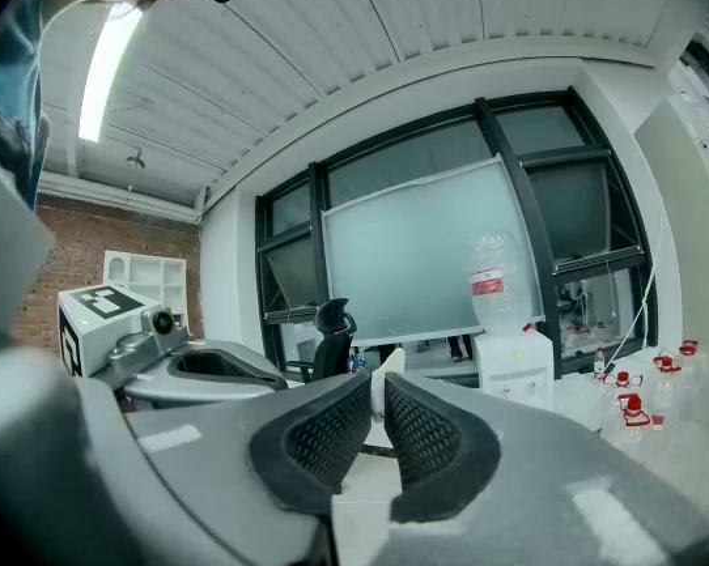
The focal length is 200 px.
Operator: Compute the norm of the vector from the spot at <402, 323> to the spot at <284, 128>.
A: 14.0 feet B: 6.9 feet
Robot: B
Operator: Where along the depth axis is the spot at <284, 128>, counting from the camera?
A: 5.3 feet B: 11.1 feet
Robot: A
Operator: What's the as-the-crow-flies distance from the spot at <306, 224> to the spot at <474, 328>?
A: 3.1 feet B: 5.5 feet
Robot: B
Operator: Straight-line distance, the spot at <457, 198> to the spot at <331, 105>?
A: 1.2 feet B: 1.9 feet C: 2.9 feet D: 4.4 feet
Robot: D
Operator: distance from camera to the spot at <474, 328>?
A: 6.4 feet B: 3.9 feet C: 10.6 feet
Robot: B
